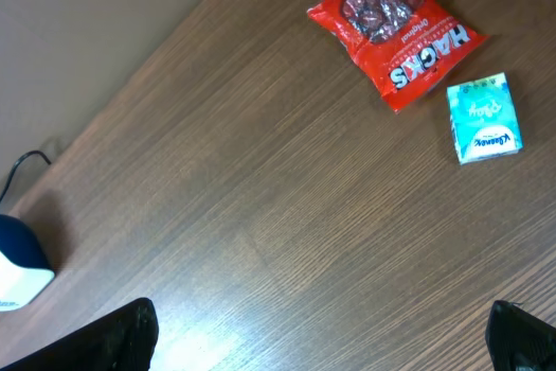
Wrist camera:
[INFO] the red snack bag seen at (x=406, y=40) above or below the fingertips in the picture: Above
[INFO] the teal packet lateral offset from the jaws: 150 millimeters to the right
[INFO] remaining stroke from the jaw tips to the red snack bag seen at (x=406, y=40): 307 millimeters
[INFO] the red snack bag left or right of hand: Right
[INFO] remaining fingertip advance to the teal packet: 237 millimeters
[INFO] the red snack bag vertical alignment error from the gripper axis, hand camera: 65 millimeters up
